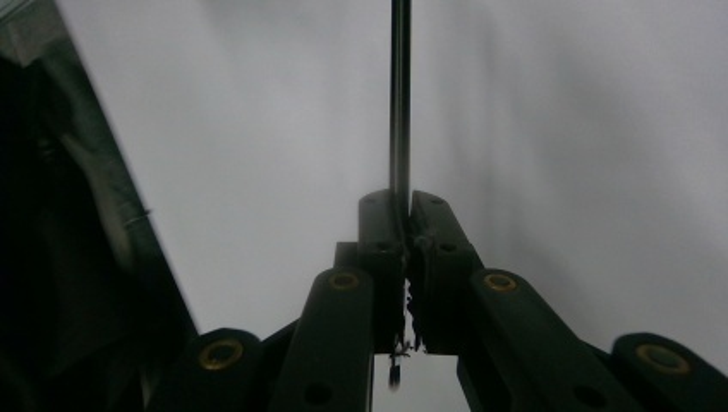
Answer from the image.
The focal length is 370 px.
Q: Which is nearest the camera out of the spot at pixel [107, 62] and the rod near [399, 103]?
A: rod near [399, 103]
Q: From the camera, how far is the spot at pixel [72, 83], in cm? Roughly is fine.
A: 24
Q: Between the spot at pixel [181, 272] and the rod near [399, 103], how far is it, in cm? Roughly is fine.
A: 15
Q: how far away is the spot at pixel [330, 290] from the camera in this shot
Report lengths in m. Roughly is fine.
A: 0.07
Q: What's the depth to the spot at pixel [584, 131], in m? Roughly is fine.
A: 0.15
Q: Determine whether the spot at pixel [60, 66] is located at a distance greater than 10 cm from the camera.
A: yes
